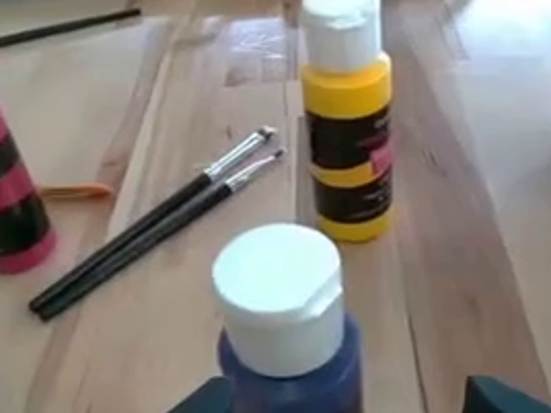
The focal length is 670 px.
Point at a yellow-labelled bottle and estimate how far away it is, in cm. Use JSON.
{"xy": [350, 68], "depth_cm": 23.1}
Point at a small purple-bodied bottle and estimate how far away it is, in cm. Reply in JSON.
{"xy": [290, 340], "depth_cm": 13.4}
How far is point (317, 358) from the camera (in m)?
0.14
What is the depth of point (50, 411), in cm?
23.7
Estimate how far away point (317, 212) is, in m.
0.28
